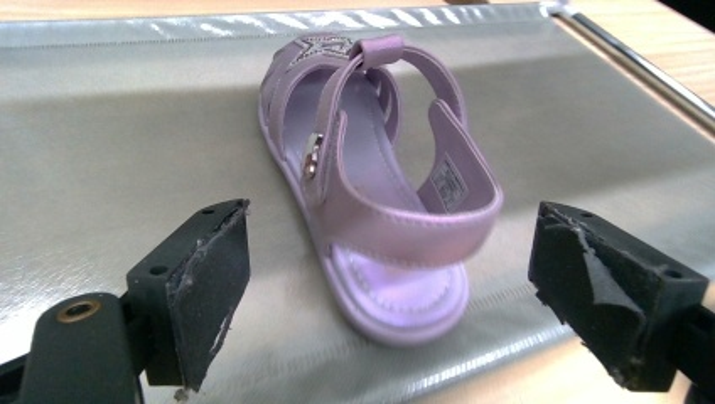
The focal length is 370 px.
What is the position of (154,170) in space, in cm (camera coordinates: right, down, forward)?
(-9.8, -1.5, 17.5)

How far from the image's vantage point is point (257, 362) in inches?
5.05

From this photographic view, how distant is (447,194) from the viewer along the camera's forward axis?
0.14 m

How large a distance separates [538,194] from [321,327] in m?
0.14

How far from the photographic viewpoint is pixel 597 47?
314 mm

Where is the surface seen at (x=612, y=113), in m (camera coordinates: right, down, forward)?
(0.177, -0.062, 0.252)

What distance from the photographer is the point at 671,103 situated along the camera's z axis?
0.27 metres

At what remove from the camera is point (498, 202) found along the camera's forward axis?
0.323 feet

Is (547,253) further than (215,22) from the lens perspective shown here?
No

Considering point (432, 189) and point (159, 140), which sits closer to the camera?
point (432, 189)

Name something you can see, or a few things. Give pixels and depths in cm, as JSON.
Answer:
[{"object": "lilac sandal", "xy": [380, 187], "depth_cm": 16.9}]

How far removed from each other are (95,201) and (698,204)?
312 millimetres

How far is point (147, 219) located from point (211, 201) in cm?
2.7

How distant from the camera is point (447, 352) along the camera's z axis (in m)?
0.13

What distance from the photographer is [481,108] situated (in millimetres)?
237

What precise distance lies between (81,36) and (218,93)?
4.14 inches

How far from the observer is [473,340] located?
13.6 centimetres

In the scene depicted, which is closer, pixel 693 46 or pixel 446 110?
pixel 446 110
